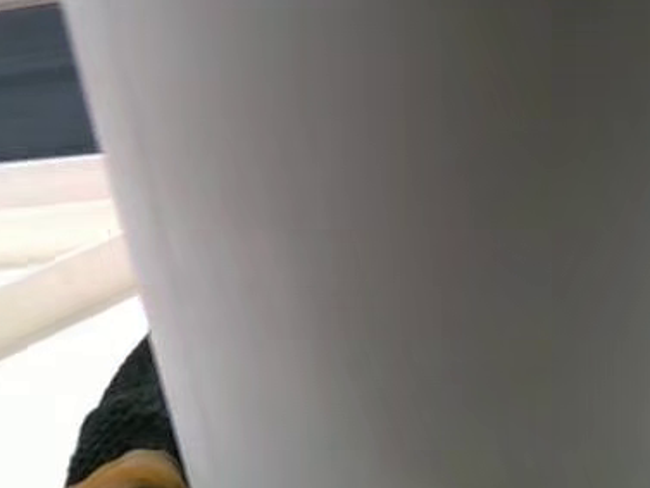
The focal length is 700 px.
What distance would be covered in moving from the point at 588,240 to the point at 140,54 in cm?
3.6

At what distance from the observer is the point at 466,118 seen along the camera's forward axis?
0.048 metres

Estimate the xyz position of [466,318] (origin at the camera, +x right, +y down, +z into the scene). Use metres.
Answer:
(0.011, 0.006, 0.054)

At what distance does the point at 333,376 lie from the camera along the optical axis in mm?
57

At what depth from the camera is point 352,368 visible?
57mm

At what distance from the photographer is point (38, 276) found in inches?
13.19

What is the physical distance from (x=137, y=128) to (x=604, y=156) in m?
0.035

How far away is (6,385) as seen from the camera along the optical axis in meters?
0.320

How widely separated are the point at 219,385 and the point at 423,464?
0.019 meters

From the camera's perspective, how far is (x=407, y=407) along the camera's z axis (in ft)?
0.189

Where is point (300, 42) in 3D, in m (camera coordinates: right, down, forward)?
(-0.002, -0.014, 0.047)

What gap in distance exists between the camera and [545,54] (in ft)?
0.151

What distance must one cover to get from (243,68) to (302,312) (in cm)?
1.9

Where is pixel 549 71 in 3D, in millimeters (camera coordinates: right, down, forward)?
(15, -12, 46)

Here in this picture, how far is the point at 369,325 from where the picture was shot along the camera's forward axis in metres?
0.055

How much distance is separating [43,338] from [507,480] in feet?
1.050

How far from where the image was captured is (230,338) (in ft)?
0.196

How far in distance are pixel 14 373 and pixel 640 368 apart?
320 millimetres
